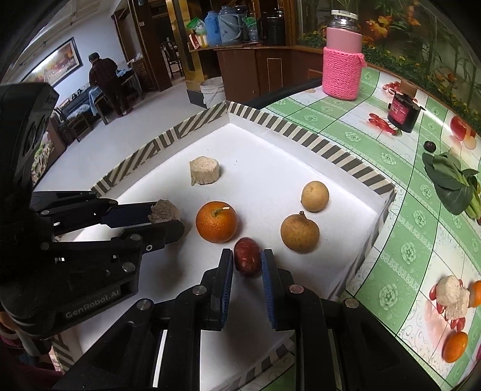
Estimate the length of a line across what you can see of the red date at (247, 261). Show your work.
Real span ≈ 2.8 cm
Edges: (247, 237), (247, 277)
Apparent span = 277 − 237 = 40 px
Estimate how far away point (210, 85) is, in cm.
152.5
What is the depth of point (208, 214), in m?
0.13
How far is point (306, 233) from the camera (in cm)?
11.6
